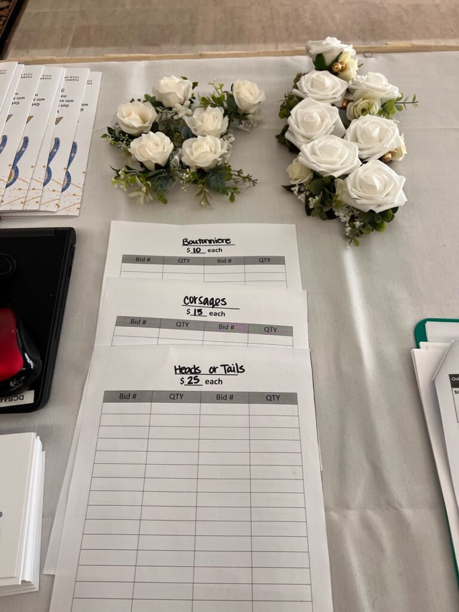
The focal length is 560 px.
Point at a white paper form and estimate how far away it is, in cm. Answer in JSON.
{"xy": [189, 326], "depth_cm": 53.5}
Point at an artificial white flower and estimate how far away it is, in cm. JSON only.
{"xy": [372, 187], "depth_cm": 55.2}
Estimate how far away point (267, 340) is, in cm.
52.7
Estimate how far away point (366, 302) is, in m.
0.56
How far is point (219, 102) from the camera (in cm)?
64.0
